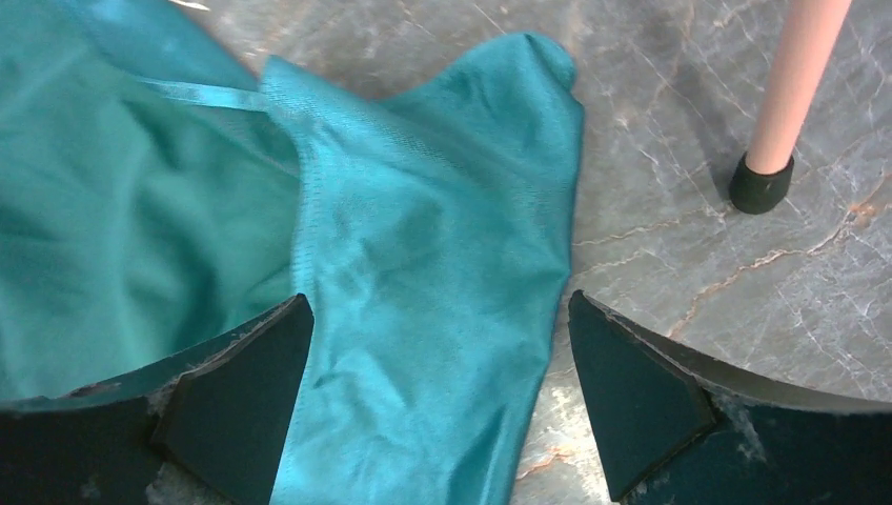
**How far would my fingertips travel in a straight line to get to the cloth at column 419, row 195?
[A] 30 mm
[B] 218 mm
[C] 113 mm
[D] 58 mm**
[D] 58 mm

